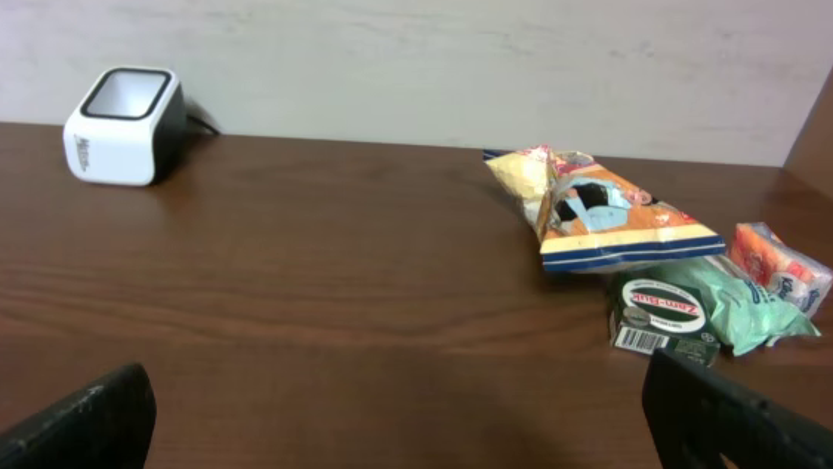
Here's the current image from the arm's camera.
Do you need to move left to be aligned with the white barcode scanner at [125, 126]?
Yep.
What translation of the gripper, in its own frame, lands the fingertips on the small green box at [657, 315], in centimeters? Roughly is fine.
Right by 19 centimeters, then down by 13 centimeters, then forward by 21 centimeters.
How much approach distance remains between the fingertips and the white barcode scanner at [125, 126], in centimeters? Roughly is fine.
~37 centimeters.
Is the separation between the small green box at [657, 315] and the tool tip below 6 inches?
Nope.
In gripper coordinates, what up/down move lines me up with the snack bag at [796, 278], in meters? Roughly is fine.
Down by 0.11 meters.
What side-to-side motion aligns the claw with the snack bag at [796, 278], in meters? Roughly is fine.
Right by 0.30 meters.
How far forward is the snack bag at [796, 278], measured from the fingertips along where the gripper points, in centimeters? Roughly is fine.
~23 centimeters.
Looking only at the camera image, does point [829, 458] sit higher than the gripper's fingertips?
Nope.
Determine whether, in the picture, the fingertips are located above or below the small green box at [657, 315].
Below.
